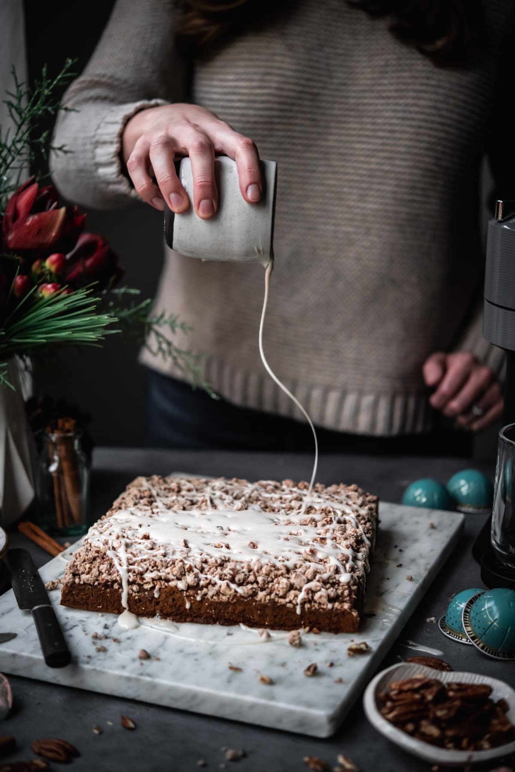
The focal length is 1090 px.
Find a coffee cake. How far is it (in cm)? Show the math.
Pixel: (228, 554)
Endpoints: (73, 556), (371, 547)
Size in the image = √((371 − 73)² + (556 − 547)²) = 298 px
Actual size ≈ 22.5 cm
Distance = focal length × actual size ÷ size in the image = 1090 × 22.5 ÷ 298 = 82.3 cm
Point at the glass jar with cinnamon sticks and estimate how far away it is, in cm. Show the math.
Pixel: (63, 481)
Endpoints: (62, 419), (63, 535)
Size in the image = √((63 − 62)² + (535 − 419)²) = 116 px
Actual size ≈ 10.1 cm
Distance = focal length × actual size ÷ size in the image = 1090 × 10.1 ÷ 116 = 94.9 cm
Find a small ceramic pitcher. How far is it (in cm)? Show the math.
Pixel: (228, 220)
Endpoints: (165, 239), (275, 200)
Size in the image = √((275 − 165)² + (239 − 200)²) = 117 px
Actual size ≈ 8.5 cm
Distance = focal length × actual size ÷ size in the image = 1090 × 8.5 ÷ 117 = 79.2 cm
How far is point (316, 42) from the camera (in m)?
1.111
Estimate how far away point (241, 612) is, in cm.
79.7
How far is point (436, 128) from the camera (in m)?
1.127
